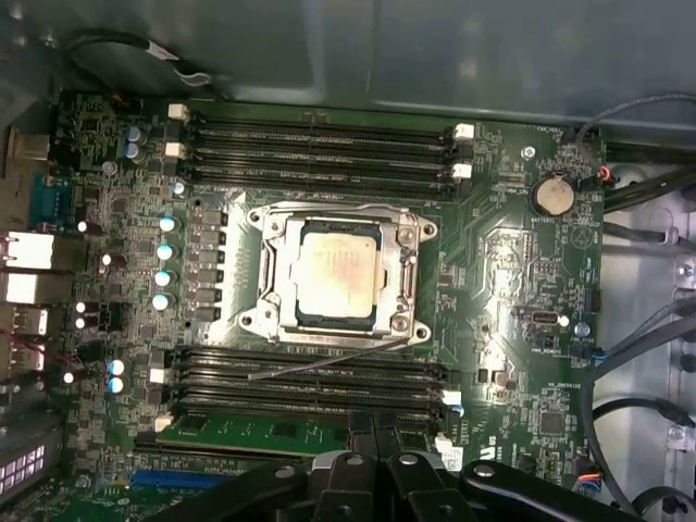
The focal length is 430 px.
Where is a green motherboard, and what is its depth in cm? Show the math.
Location: (484, 377)
Opposite edges: (109, 309), (595, 332)
Size in pixels = sqrt((595 - 109)^2 + (332 - 309)^2) = 487 px
Real size ≈ 26.4 cm
Depth = focal length * real size / size in pixels = 430 * 26.4 / 487 = 23.3 cm
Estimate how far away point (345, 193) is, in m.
0.233
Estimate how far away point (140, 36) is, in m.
0.183
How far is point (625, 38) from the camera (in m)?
0.156
